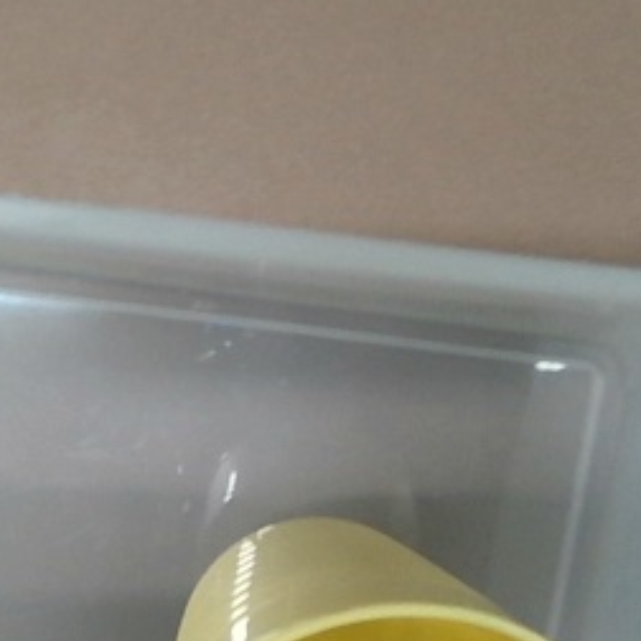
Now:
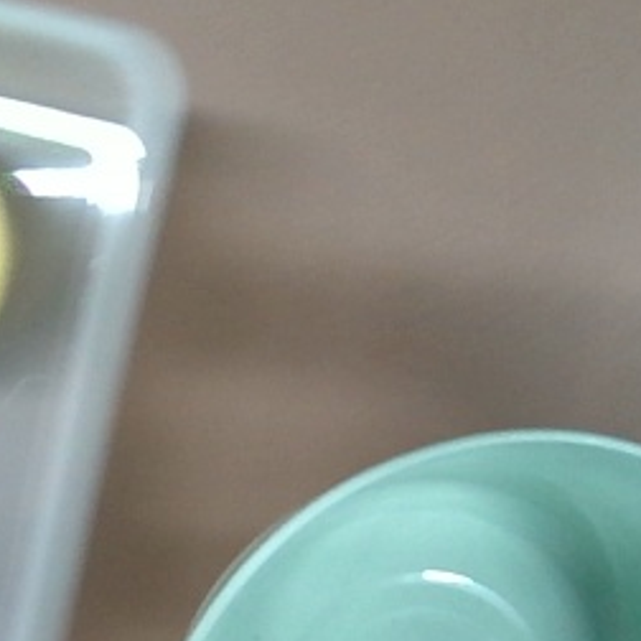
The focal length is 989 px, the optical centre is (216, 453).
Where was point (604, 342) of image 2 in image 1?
out of view
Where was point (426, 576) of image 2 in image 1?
out of view
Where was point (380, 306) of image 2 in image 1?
out of view
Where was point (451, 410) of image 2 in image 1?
out of view
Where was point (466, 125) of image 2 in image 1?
out of view
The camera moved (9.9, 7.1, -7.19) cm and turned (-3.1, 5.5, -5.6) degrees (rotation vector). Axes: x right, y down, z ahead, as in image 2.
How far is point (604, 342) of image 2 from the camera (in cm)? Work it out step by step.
Match in image 1: out of view, so can't triangulate
Depth by eye ~ 32.8 cm
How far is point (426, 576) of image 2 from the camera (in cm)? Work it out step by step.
Match in image 1: out of view, so can't triangulate
Depth by eye ~ 19.9 cm
